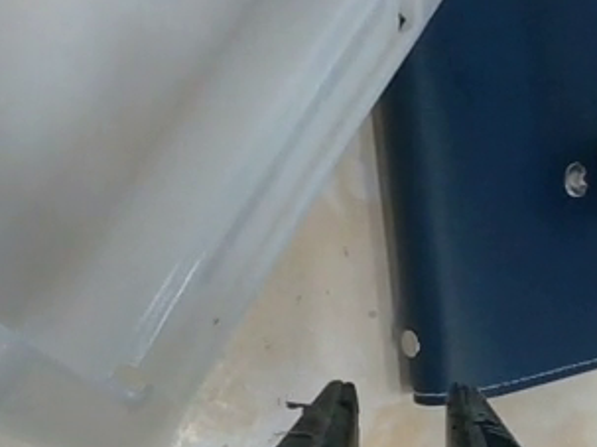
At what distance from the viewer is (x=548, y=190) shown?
0.217m

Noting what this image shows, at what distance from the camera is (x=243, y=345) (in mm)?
194

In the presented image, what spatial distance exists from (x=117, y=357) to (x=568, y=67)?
14.5 cm

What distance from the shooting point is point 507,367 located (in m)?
0.208

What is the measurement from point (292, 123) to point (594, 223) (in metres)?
0.109

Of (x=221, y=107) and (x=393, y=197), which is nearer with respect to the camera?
(x=221, y=107)

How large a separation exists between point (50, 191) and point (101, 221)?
0.037 feet

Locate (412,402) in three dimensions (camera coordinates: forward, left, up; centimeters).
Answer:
(21.5, -3.0, -4.6)

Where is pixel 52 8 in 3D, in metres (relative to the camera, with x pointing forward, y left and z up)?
(0.177, 0.047, 0.041)

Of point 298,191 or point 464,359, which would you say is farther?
point 464,359

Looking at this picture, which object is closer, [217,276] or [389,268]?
[217,276]

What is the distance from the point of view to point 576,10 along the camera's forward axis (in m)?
0.223

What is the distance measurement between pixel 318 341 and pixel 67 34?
0.281 ft

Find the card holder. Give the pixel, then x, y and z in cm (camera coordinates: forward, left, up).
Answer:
[517,197], at (21.3, -5.6, 0.6)

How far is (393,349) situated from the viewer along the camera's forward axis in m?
0.212

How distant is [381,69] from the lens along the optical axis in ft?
0.563

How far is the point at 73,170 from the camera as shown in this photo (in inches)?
7.01

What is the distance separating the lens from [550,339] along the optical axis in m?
0.215
